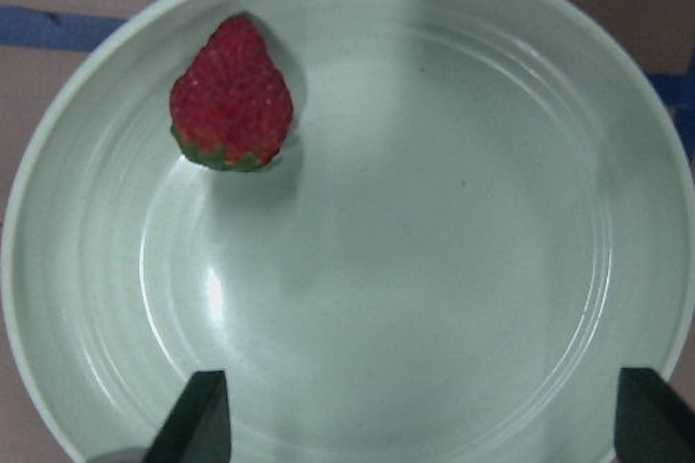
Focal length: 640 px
What is the depth value of the plate? A rough figure will do. Tell me briefly.
Answer: The distance from the camera to the plate is 8 inches.
